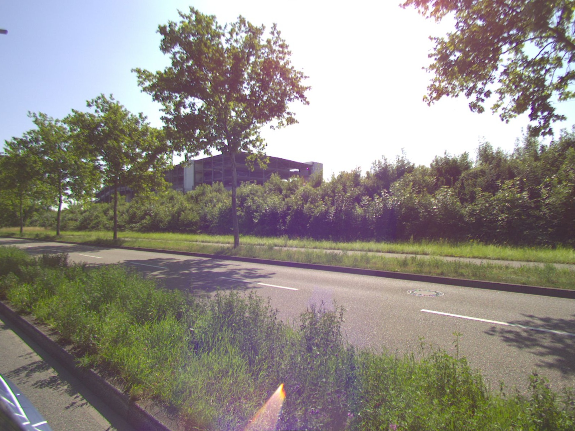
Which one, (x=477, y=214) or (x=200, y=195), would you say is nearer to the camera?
(x=477, y=214)

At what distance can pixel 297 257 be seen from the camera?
12.7m

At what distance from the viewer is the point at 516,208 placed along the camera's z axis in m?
18.6

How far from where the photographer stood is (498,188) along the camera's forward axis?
21.6 meters

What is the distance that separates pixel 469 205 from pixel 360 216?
22.2 ft

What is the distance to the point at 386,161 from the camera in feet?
99.5

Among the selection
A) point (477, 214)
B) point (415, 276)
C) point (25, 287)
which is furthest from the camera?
point (477, 214)

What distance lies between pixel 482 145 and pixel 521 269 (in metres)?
18.7

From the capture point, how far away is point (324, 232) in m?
26.9

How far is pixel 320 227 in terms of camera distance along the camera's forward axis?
27.2 metres

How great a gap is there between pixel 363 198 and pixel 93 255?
56.6 feet

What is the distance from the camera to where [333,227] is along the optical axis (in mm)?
26550

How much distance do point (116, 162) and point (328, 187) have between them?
52.2 feet

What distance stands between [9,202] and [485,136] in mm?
71412

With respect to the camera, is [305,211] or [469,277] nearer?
[469,277]

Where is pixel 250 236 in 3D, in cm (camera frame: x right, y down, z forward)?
(-306, 166, 2963)

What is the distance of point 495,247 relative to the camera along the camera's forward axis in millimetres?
16203

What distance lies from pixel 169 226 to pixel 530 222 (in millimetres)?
36183

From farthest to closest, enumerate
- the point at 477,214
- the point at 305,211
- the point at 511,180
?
the point at 305,211 → the point at 511,180 → the point at 477,214

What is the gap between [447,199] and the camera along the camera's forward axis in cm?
2141

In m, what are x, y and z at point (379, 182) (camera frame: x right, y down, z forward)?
(7.60, -2.66, 29.33)

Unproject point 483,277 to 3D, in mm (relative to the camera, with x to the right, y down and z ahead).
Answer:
(4646, 1434, 8385)

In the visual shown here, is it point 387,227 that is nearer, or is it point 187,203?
point 387,227
